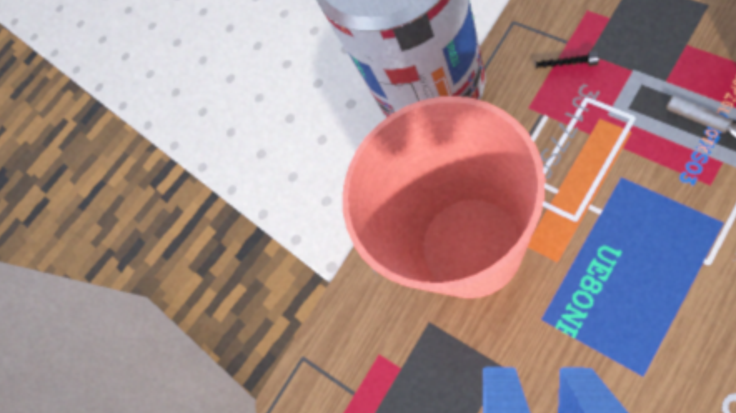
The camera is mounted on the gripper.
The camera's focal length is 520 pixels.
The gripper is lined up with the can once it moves 1.7 inches to the left and 5.1 inches up.
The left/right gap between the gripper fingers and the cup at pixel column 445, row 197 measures 0.9 inches to the left.
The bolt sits 10.1 inches from the gripper's fingertips.
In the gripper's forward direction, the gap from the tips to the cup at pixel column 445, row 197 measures 7.3 inches.
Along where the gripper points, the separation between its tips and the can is 5.1 inches.
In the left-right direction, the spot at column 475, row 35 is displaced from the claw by 0.2 inches to the left.
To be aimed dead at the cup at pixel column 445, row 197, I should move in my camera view up.
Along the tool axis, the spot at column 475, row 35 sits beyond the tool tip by 7.4 inches.
